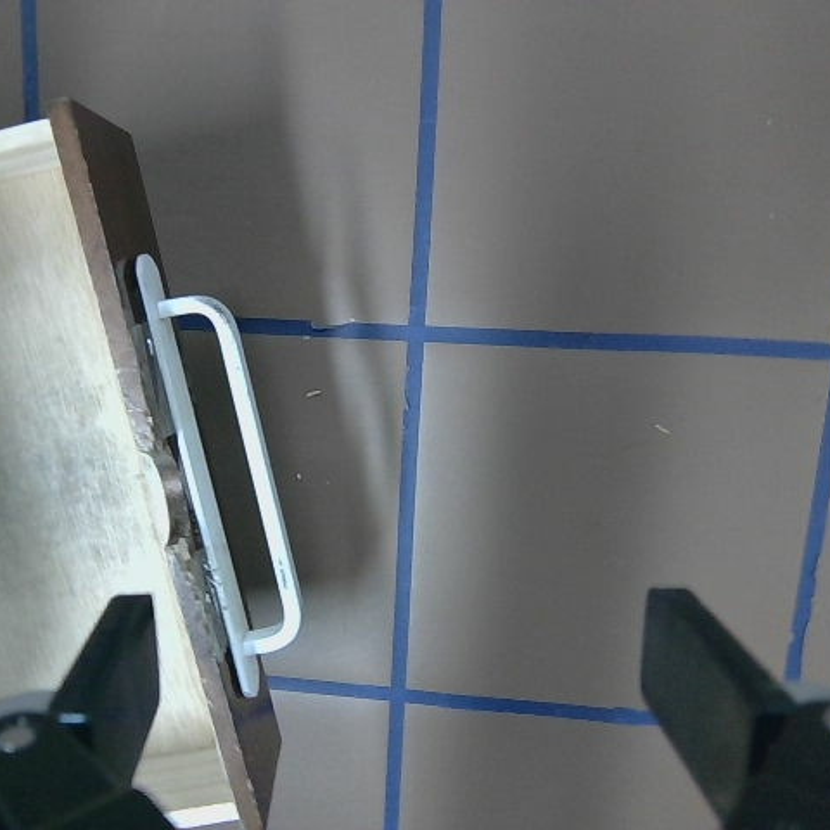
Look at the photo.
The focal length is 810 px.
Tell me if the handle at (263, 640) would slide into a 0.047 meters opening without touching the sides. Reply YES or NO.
YES

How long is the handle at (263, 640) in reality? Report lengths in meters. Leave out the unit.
0.162

